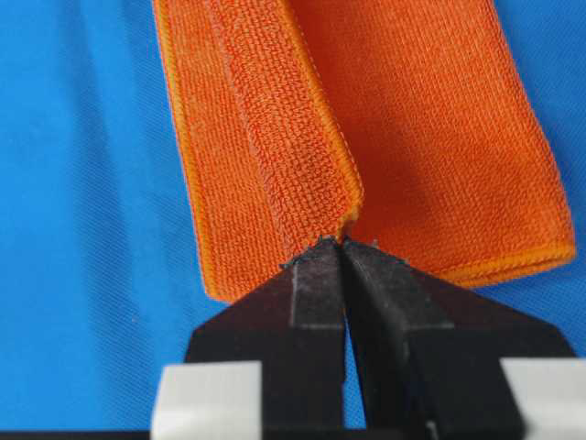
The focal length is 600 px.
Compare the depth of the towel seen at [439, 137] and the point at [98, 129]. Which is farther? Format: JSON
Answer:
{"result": "point at [98, 129]"}
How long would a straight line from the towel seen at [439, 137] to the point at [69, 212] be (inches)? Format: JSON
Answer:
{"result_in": 6}
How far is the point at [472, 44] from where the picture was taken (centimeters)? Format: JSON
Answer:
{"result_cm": 22}
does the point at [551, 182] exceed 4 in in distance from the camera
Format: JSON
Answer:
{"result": true}
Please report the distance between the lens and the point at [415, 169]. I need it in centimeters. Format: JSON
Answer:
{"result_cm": 21}
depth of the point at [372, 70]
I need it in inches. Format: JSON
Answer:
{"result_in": 9}
